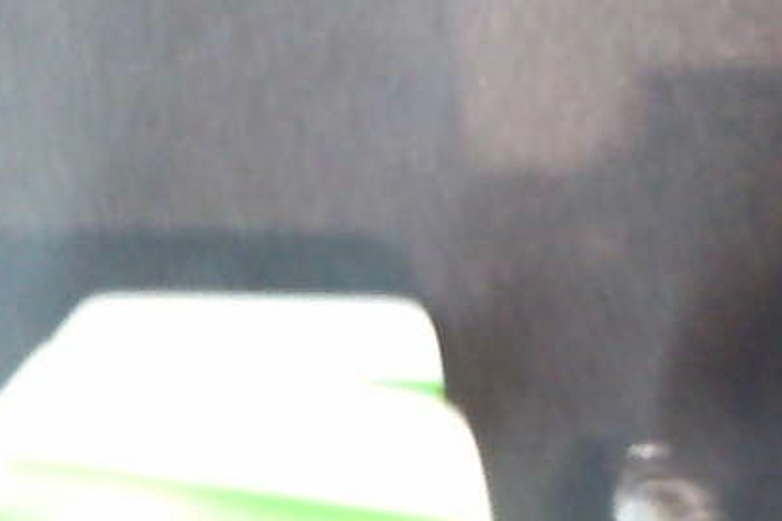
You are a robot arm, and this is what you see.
the tile at 223,464 offset left or right (millimeters):
left by 3
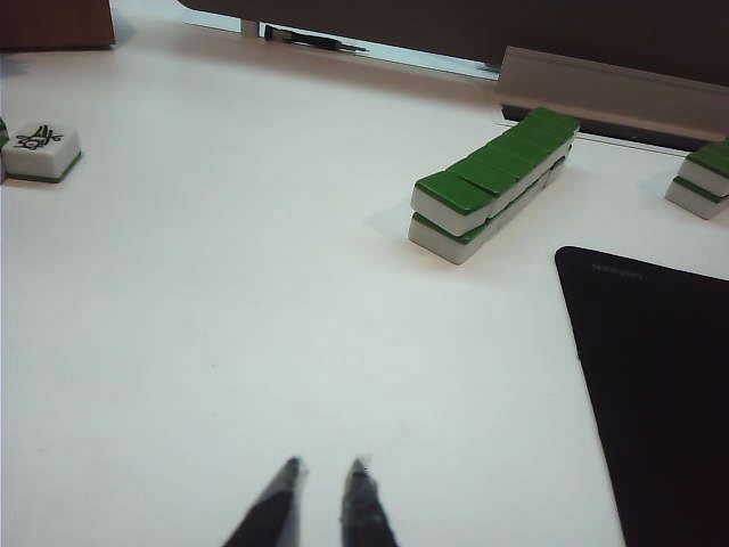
the lone face-up mahjong tile offset left or right (millimeters):
left by 211
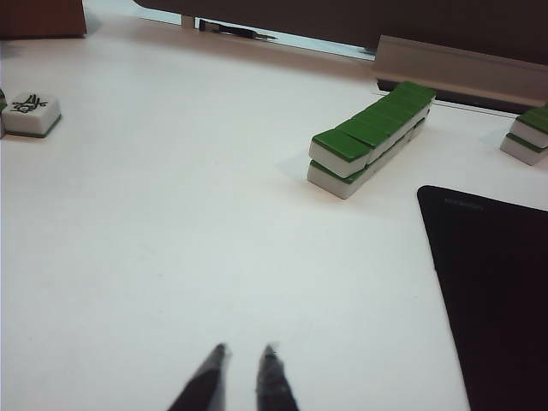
the single face-up tile offset left or right (millimeters):
left by 212
